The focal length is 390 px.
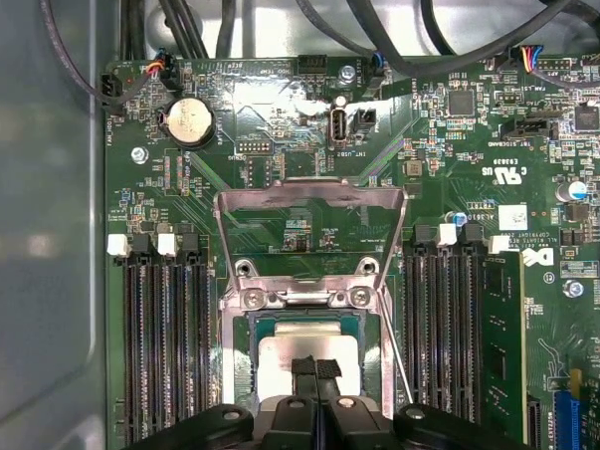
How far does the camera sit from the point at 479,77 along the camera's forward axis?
18.2 centimetres

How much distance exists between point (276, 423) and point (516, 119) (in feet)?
0.516

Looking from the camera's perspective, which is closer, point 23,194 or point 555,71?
point 23,194

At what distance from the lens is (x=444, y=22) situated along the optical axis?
0.196 m

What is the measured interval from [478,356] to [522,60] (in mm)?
129

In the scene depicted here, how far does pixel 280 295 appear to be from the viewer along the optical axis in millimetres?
173

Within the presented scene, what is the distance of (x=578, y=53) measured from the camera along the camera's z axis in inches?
7.23

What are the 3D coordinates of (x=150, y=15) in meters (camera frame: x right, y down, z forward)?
(-0.075, -0.106, 0.195)

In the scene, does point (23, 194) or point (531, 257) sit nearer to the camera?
point (23, 194)

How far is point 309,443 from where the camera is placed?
9.0cm

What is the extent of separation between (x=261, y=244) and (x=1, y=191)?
97 mm

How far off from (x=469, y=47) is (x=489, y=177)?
69 millimetres

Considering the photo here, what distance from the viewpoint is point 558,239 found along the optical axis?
18.1 cm

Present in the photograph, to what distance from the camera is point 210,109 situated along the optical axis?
174 mm

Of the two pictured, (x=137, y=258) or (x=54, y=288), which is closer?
(x=54, y=288)

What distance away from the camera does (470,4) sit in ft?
0.647

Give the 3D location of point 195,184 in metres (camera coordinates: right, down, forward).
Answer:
(-0.048, -0.018, 0.178)
